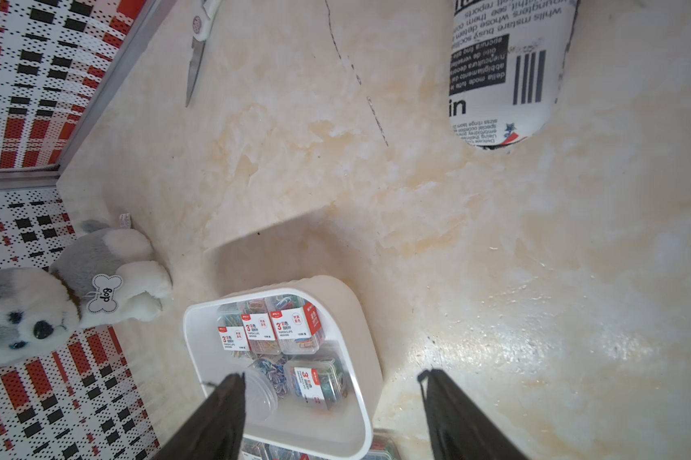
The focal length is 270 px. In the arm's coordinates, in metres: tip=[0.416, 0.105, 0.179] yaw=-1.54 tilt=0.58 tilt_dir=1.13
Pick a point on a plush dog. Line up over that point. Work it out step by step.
Plush dog: pixel (14, 313)
Where the gripper would land: (433, 265)
Offset right in the picture ≈ -0.440 m
Offset up in the picture ≈ -0.080 m
Picture right, in the arm's axes = (cos(yaw), sin(yaw)) = (cos(-1.54), sin(-1.54)) = (0.031, -1.000)
Picture up, in the arm's axes = (-sin(yaw), cos(yaw)) = (1.000, 0.031)
Move = offset right × picture right + offset up × picture up = -0.440 × (0.031, -1.000) + (-0.080) × (1.000, 0.031) = (-0.094, 0.438) m
New position = tip + move = (0.416, 0.105) + (-0.094, 0.438) = (0.322, 0.543) m
Length of the move = √((-0.094)² + 0.438²) = 0.448 m
Already lined up (within 0.02 m)? 0.448 ≥ 0.02, so no
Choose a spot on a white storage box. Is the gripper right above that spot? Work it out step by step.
White storage box: pixel (333, 435)
Where the gripper would land: (433, 265)
Offset right in the picture ≈ -0.077 m
Offset up in the picture ≈ -0.174 m
Picture right, in the arm's axes = (cos(yaw), sin(yaw)) = (cos(-1.54), sin(-1.54)) = (0.031, -1.000)
Picture up, in the arm's axes = (-sin(yaw), cos(yaw)) = (1.000, 0.031)
Move = offset right × picture right + offset up × picture up = -0.077 × (0.031, -1.000) + (-0.174) × (1.000, 0.031) = (-0.176, 0.072) m
New position = tip + move = (0.416, 0.105) + (-0.176, 0.072) = (0.240, 0.177) m
Length of the move = √((-0.176)² + 0.072²) = 0.190 m
Lined up (within 0.02 m)? 0.190 ≥ 0.02, so no
